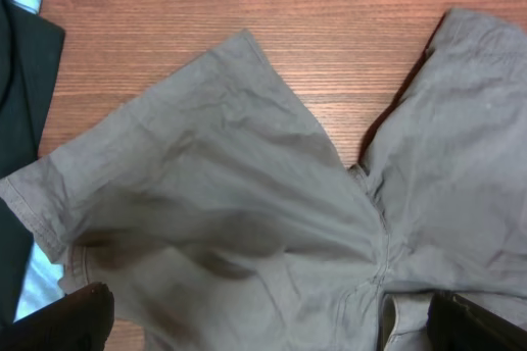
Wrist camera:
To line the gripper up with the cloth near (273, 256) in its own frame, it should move 1 millimetre to the right and 134 millimetres down.
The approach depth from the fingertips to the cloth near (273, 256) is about 190 millimetres.
